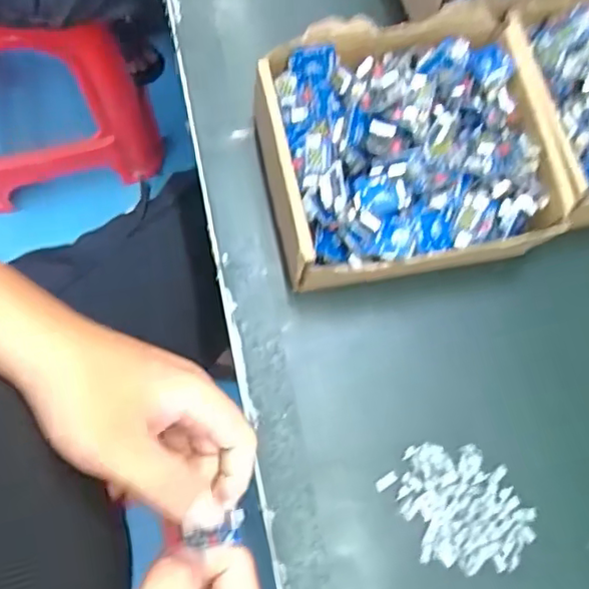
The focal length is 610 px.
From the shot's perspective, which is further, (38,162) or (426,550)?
(38,162)

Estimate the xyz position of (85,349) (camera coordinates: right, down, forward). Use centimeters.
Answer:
(-10.9, 2.8, 31.3)

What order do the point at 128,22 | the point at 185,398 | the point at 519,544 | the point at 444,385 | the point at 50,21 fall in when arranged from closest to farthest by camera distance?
the point at 185,398
the point at 519,544
the point at 444,385
the point at 50,21
the point at 128,22

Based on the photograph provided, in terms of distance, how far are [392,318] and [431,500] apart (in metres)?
0.115

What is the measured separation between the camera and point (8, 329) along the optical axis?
1.010 ft

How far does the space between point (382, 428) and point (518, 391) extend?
0.093 metres

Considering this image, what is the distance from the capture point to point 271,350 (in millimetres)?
372

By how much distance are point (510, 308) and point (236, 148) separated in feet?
0.693

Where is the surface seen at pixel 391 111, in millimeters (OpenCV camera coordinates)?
(56, -105, 351)

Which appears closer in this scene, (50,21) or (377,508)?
(377,508)

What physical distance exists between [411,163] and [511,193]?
66 mm

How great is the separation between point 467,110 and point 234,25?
189 millimetres

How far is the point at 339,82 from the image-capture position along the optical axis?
37.0 cm

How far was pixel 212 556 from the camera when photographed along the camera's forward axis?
0.314 meters

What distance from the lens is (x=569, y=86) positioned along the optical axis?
0.382 meters

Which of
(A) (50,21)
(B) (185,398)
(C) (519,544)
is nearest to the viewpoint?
(B) (185,398)

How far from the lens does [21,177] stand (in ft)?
3.705

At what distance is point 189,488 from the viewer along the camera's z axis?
0.291 metres

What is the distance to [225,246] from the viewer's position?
387 millimetres

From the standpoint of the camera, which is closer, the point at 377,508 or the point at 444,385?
the point at 377,508

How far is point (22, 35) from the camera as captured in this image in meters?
0.866

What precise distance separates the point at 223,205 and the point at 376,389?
154 mm

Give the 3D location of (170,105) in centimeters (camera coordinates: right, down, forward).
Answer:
(-25.6, -39.1, 124.6)
